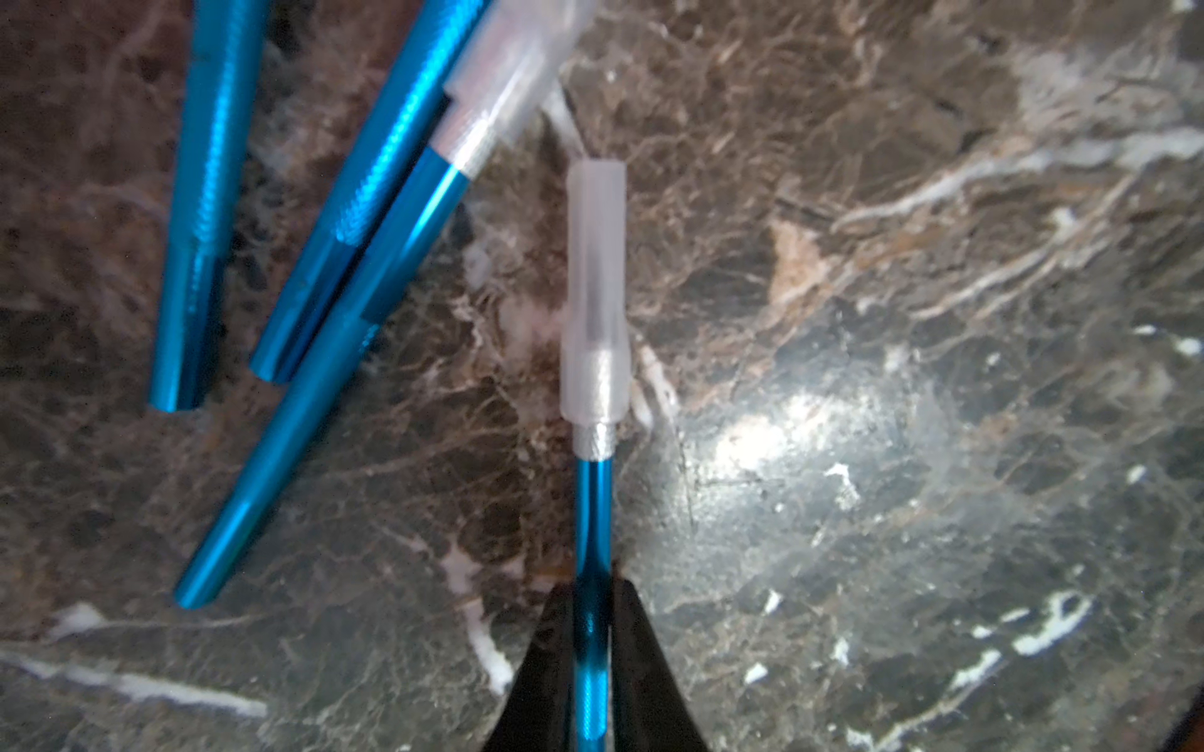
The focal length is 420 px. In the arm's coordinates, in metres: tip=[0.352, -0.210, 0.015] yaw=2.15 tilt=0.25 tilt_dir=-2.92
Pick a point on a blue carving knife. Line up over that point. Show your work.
Blue carving knife: pixel (594, 514)
Where the gripper would land: (591, 603)
Offset right in the picture ~ 0.000 m
Offset up in the picture ~ 0.025 m
Picture right, in the arm's axes = (cos(yaw), sin(yaw)) = (cos(2.15), sin(2.15)) = (-0.547, 0.837)
Picture up, in the arm's axes = (-sin(yaw), cos(yaw)) = (-0.837, -0.547)
Move = offset right * picture right + offset up * picture up = 0.000 * (-0.547, 0.837) + 0.025 * (-0.837, -0.547) = (-0.021, -0.014) m
New position = tip + move = (0.352, -0.210) + (-0.021, -0.014) = (0.331, -0.224) m
Distance to move = sqrt((-0.021)**2 + (-0.014)**2) = 0.025 m
Lined up before moving (within 0.02 m)? 0.025 >= 0.02, so no
